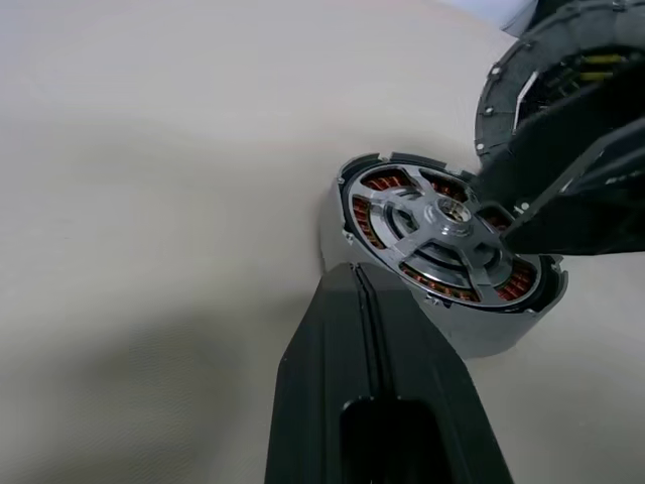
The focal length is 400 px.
depth of pixel column 146, row 442
Say it as you would aloud. ten centimetres
Estimate the real-world distance between pixel column 560, row 249 and pixel column 373, row 249. Say it as you would aloud. six centimetres
Range to pixel column 373, row 249? Say it as you would aloud. thirteen centimetres
Tell me the distance from the viewpoint to pixel column 563, row 180. Say it as you would aloud. ten centimetres
I want the one farther from the camera, pixel column 490, row 324 or pixel column 111, row 432. pixel column 490, row 324
